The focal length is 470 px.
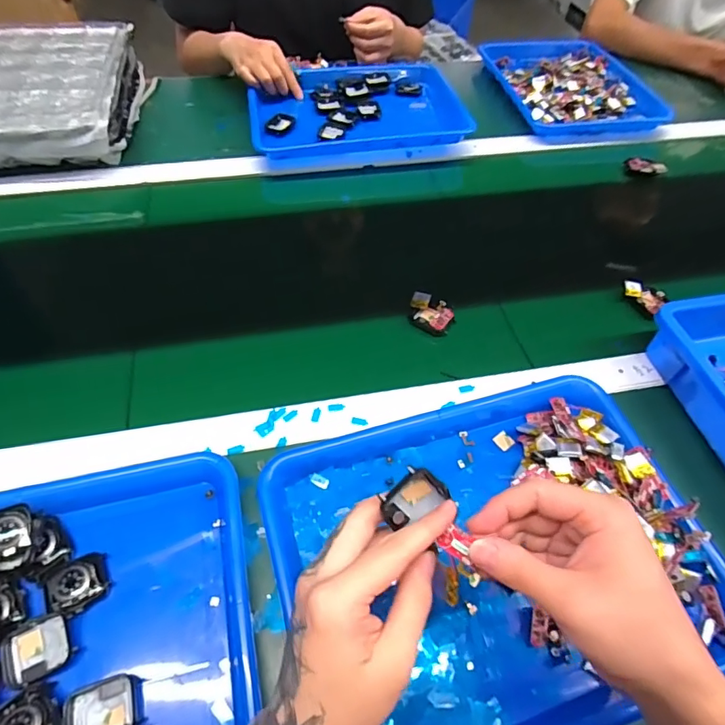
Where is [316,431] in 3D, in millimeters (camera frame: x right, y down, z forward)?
(-44, 64, 446)

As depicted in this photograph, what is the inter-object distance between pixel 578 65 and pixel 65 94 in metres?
0.853

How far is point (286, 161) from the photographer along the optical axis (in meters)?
0.689

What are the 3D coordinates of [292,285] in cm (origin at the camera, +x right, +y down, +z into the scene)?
(-16.9, -18.4, 113.4)

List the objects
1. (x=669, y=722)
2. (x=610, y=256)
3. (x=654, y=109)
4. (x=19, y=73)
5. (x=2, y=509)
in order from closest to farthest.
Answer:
(x=669, y=722) → (x=2, y=509) → (x=19, y=73) → (x=654, y=109) → (x=610, y=256)

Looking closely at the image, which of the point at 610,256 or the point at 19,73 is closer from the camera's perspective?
the point at 19,73

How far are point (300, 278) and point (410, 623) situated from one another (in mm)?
958

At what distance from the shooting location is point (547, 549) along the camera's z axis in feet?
0.941

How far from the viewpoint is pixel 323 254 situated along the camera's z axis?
1.110 m

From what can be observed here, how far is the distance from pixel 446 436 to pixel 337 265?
76.6 cm

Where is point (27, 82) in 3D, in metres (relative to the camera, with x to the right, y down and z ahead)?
(-0.449, -0.375, 0.636)

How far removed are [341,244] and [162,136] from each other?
0.464 m

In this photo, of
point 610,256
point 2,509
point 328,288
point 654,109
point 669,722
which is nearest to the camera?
point 669,722

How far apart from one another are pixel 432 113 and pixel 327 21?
0.917ft

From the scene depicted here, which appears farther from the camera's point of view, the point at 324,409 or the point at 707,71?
the point at 707,71

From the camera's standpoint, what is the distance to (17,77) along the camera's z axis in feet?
2.106

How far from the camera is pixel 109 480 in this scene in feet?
1.285

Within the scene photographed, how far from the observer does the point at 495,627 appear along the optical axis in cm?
35.5

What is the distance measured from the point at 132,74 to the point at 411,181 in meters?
0.483

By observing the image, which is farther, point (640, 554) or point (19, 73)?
point (19, 73)

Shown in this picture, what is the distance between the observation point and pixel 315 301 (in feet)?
3.785

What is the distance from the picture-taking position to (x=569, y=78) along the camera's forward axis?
84.4cm

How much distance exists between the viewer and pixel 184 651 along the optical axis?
1.118 ft
